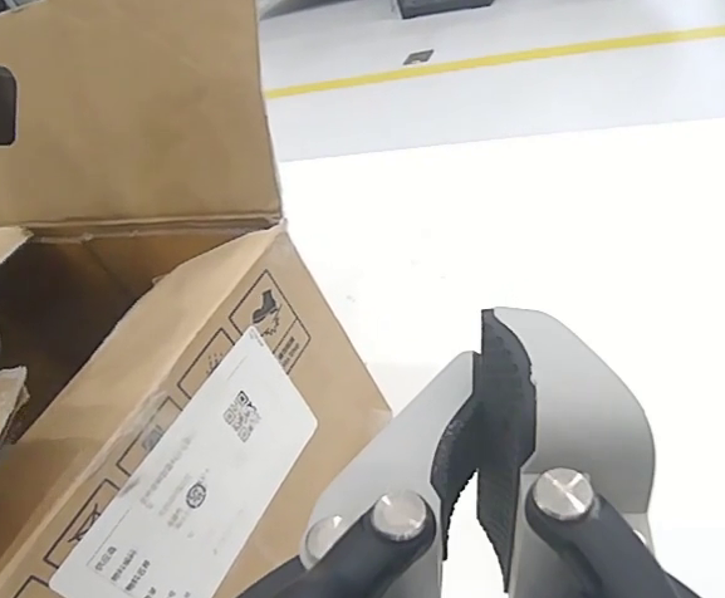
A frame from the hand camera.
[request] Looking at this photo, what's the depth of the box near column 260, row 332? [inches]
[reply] 11.6
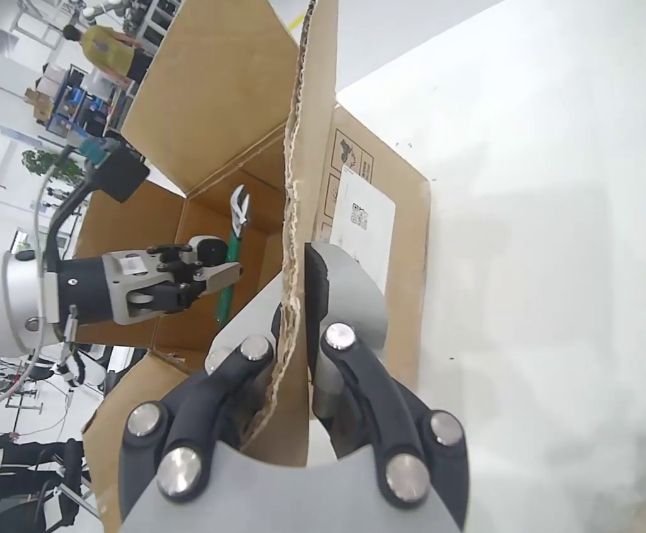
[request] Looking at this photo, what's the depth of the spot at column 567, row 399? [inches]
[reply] 8.5
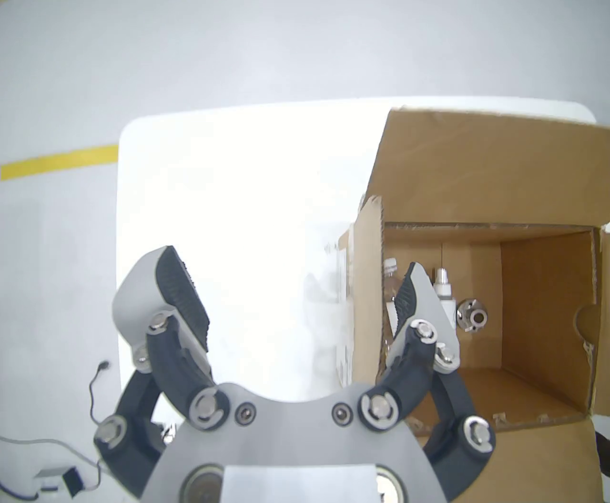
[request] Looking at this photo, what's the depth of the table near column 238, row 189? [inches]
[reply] 15.4
